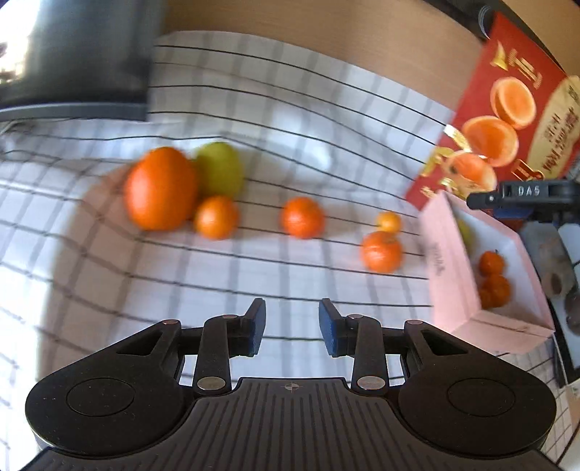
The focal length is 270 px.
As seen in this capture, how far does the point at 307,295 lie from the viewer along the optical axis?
0.246 m

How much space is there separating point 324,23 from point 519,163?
335 mm

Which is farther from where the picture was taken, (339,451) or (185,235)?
(185,235)

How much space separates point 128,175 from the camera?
0.786ft

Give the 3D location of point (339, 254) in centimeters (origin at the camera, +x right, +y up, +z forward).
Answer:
(5.2, -1.7, 29.2)

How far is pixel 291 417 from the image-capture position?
1.92 inches

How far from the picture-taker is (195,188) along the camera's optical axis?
0.780 feet

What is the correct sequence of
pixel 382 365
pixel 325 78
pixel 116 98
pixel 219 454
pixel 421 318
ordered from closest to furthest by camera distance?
pixel 219 454 → pixel 382 365 → pixel 116 98 → pixel 421 318 → pixel 325 78

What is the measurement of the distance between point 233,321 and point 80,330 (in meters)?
0.154

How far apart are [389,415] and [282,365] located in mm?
164

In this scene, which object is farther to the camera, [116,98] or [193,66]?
[193,66]

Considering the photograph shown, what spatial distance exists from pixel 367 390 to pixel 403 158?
415 mm

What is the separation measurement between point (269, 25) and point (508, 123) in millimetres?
340

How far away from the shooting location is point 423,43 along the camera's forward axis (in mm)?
272

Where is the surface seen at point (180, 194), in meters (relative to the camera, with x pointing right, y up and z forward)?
(-0.095, 0.039, 0.219)

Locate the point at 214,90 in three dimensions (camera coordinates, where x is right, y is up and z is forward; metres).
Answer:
(-0.091, 0.176, 0.282)

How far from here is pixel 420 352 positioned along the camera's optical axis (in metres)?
0.071

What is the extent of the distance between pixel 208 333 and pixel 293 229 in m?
0.195

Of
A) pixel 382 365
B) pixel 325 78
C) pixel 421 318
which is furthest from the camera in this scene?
pixel 325 78

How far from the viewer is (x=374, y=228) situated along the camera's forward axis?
1.108 feet

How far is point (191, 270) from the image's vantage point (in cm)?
22.9

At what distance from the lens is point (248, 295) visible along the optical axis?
22.9cm

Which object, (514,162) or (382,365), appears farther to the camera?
(514,162)
